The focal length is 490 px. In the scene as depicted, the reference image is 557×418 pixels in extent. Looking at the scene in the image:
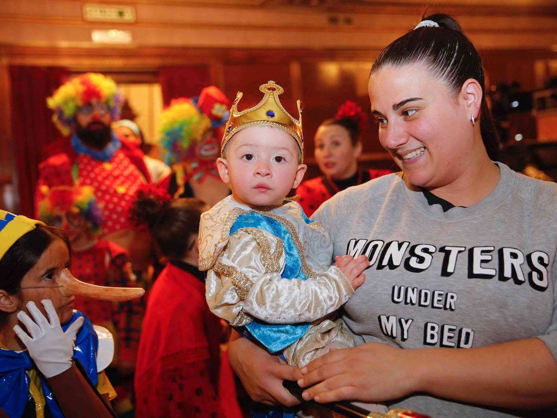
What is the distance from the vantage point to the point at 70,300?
5.17 ft

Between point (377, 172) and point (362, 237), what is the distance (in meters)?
2.25

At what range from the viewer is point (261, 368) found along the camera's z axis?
1407 mm

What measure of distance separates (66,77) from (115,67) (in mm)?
601

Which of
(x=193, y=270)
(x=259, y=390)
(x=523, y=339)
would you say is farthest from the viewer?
(x=193, y=270)

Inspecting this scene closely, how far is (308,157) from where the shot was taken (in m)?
6.96

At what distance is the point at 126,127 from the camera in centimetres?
505

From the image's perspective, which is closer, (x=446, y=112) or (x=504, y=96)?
(x=446, y=112)

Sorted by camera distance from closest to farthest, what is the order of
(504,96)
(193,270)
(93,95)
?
1. (193,270)
2. (93,95)
3. (504,96)

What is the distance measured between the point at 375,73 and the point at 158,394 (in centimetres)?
160

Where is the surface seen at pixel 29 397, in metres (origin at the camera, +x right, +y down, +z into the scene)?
(-0.79, 0.60, 1.53)

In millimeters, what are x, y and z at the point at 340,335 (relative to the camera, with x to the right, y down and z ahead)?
(191, 386, 1496)

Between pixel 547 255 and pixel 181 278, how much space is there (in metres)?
1.68

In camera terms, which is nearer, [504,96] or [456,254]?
[456,254]

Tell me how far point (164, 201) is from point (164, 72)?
4081 millimetres

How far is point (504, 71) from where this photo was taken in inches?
323

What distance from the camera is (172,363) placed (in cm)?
216

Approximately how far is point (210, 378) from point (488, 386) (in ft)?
4.85

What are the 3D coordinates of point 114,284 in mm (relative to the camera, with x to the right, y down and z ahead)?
(-1109, 511, 3267)

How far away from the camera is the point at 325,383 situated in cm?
122

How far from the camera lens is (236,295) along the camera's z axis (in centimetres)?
136

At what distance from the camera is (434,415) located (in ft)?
4.15

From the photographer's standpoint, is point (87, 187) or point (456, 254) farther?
point (87, 187)
